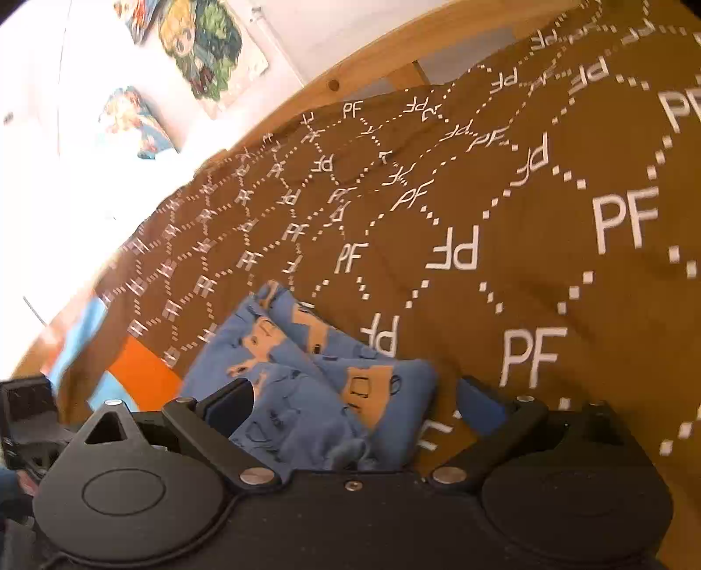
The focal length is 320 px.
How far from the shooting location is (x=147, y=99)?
69.3 centimetres

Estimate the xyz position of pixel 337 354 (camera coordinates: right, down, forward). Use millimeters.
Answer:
(-11, 34, 210)

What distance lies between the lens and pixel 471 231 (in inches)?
6.75

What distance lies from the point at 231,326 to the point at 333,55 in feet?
1.533

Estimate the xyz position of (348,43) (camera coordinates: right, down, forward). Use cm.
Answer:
(-1.2, -41.4, 40.8)

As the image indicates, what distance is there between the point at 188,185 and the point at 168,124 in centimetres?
42.3

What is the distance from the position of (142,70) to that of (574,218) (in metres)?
1.068

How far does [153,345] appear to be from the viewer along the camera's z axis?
396 millimetres

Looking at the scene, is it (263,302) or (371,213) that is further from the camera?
(263,302)

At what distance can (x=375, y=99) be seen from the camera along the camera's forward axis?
15.47 inches

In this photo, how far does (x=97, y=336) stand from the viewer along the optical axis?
400 mm

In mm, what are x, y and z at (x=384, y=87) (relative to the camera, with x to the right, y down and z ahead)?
(42, -307, 400)

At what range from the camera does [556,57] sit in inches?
6.67

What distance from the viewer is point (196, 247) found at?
443mm

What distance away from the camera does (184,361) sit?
357 mm

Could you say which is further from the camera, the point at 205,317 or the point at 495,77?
the point at 205,317

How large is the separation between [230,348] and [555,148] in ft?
0.887

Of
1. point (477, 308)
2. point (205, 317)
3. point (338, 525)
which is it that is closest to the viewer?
point (338, 525)

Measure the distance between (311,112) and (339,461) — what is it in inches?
19.99

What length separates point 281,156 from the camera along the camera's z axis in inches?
18.79

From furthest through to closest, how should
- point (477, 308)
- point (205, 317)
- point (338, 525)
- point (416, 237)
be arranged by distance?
point (205, 317) → point (416, 237) → point (477, 308) → point (338, 525)

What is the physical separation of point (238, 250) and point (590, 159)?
1.323 ft

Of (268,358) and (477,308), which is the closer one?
(477,308)
